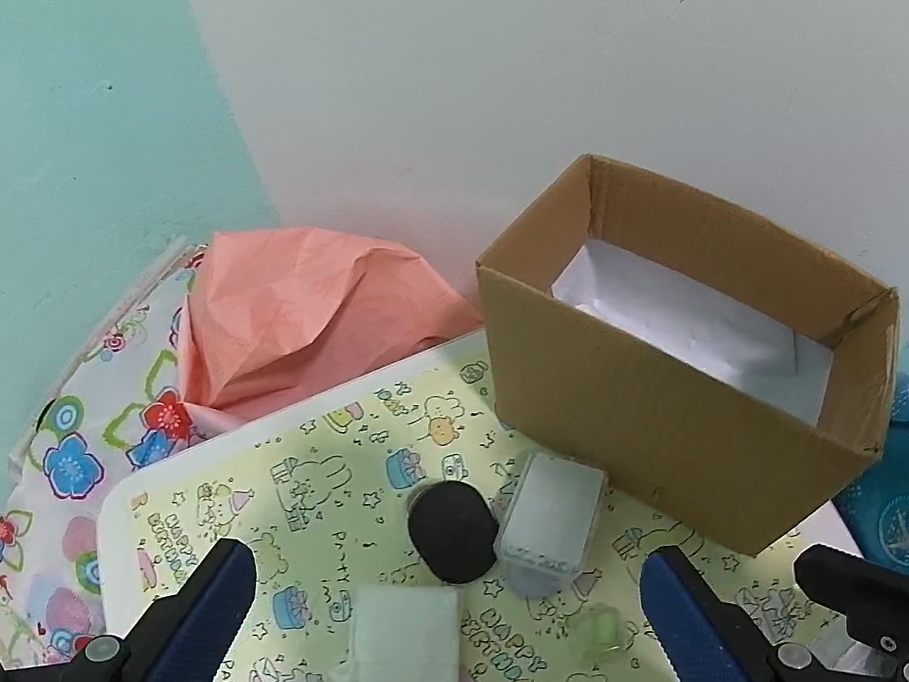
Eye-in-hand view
Where would you grab the flowered cloth seen at column 70, row 461, its right or left side, to pull it out toward the nearest side edge of the image? left
Would the flowered cloth seen at column 70, row 461 be cut away before the middle if you cropped the photo bit by bit from its right side? no
